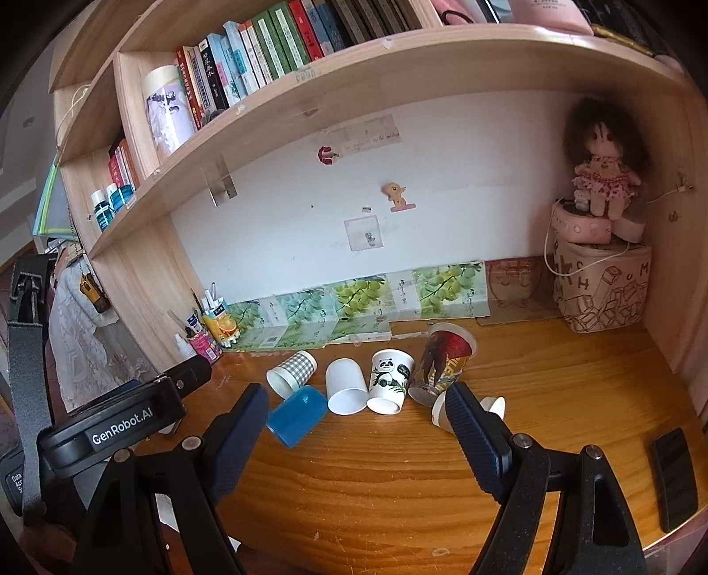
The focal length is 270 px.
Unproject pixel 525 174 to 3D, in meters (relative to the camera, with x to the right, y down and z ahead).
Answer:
(0.314, -0.260, 0.394)

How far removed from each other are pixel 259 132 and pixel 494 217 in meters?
0.437

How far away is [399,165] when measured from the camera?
0.456m

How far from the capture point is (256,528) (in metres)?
0.280

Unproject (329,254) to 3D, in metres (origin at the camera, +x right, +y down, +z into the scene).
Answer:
(-0.065, -0.130, 0.604)

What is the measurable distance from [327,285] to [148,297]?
1.639 feet

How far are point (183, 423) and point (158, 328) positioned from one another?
0.890 ft

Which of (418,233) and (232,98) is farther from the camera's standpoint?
(418,233)

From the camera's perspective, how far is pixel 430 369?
378mm

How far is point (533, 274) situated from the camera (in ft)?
1.635

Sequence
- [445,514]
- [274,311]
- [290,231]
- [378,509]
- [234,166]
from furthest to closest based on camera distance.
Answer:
[274,311], [290,231], [234,166], [378,509], [445,514]

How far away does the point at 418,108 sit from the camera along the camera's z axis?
38.1cm

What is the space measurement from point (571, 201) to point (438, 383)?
0.426 metres

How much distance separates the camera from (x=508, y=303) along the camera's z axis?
1.751 feet

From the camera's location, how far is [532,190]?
15.99 inches

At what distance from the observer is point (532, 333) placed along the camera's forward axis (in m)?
0.442

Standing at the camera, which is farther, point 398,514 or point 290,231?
point 290,231
